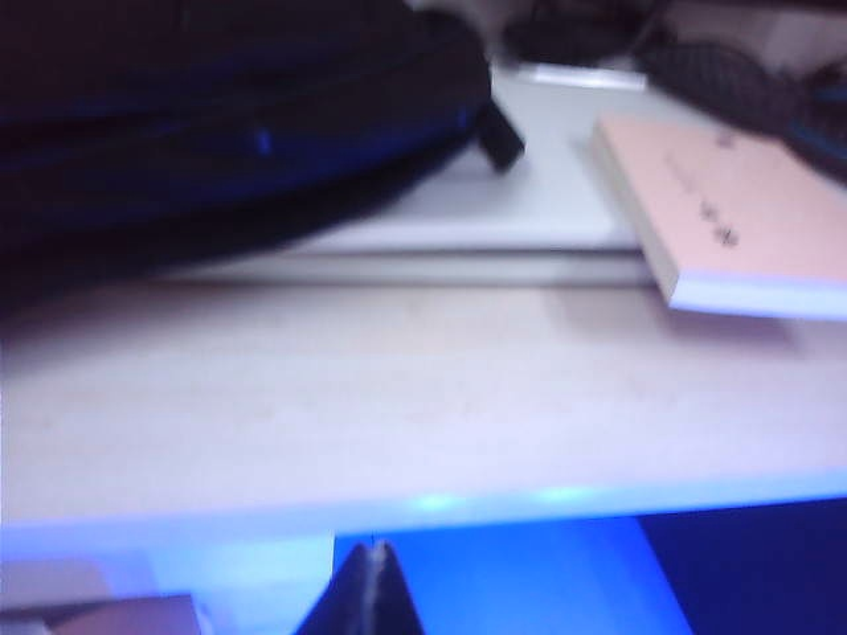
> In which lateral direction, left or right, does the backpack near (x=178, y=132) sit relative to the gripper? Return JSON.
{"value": "left"}
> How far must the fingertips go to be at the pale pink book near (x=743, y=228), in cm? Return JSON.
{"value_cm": 35.6}
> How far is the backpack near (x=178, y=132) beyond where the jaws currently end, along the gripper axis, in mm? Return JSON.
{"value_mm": 193}
